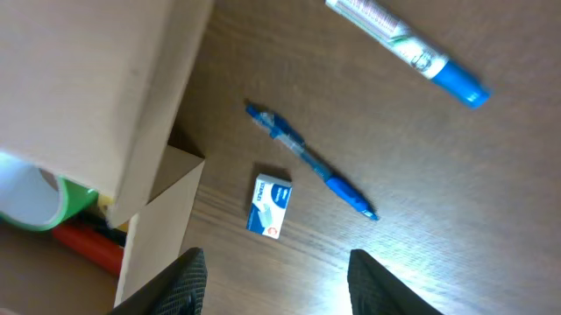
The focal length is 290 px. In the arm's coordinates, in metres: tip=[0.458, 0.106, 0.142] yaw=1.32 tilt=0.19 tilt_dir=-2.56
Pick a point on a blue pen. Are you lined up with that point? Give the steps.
Blue pen: pixel (275, 125)
Going straight down, the gripper lands at: (304, 146)
Gap right in the image ≈ -0.023 m
Gap up in the image ≈ 0.017 m
Image right, in the arm's axes = (cos(yaw), sin(yaw)) = (cos(1.32), sin(1.32)) = (0.248, 0.969)
Image up, in the arm's axes = (-sin(yaw), cos(yaw)) = (-0.969, 0.248)
Move = gap right · image right + gap up · image up = -0.023 · (0.248, 0.969) + 0.017 · (-0.969, 0.248) = (-0.022, -0.018) m
New position = tip + move = (0.458, 0.106) + (-0.022, -0.018) = (0.436, 0.088) m
Length of the move = √((-0.022)² + (-0.018)²) = 0.028 m
Lined up (within 0.02 m)? 0.028 ≥ 0.02, so no
